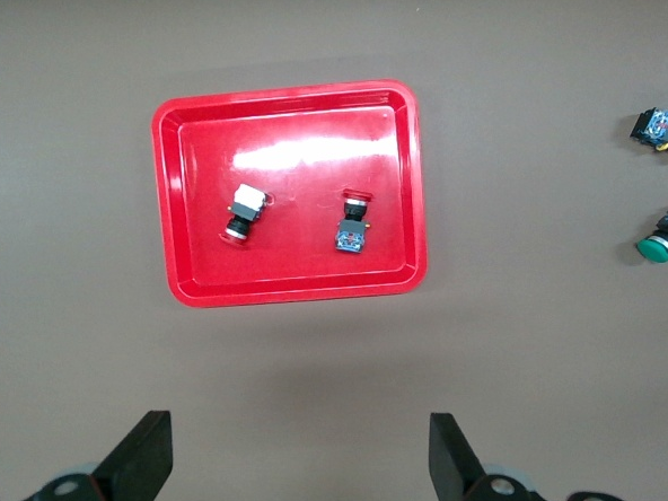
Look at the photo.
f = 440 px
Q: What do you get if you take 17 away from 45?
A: 28
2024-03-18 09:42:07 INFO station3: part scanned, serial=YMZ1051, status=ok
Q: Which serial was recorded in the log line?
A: YMZ1051
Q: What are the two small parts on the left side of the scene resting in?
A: A red tray
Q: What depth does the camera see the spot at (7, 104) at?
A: It's about 570 mm away.
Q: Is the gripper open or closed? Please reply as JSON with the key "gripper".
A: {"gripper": "open"}
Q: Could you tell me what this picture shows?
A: A red tray holding two small push-button-like parts sits on a plain grey surface, with two more small parts at the right edge and black gripper fingers at the bottom.
